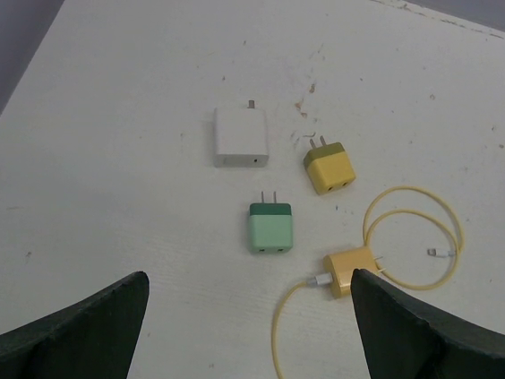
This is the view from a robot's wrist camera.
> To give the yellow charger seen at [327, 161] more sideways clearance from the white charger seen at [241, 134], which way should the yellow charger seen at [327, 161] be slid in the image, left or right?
right
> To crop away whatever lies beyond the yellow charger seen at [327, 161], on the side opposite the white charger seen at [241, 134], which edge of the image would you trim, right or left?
right
